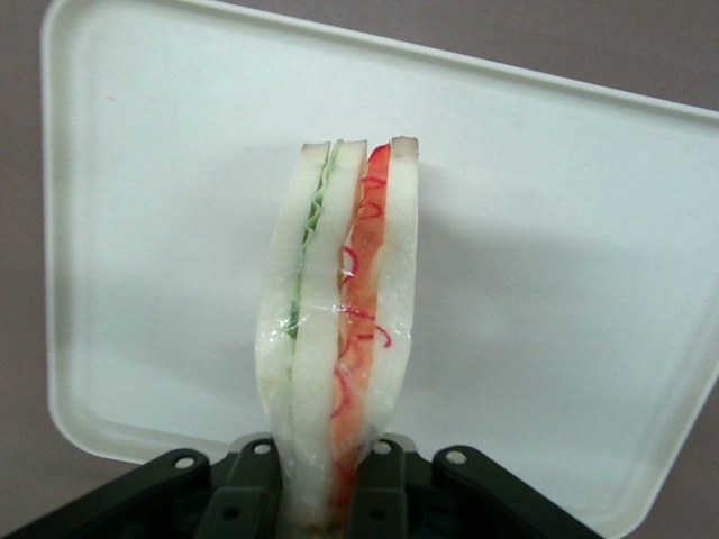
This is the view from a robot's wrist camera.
How far away from the viewer does the sandwich located at x=337, y=326 sit (inches)?
Answer: 5.1 in
What's the camera depth reading for the tray located at x=561, y=248 (inches)?
Answer: 9.3 in
Of the spot at pixel x=67, y=520 and the spot at pixel x=608, y=519, is the latter farther from the camera? Return a boolean.
Answer: True
From the camera, how far is the spot at pixel x=242, y=341 (inches)?
Answer: 10.2 in
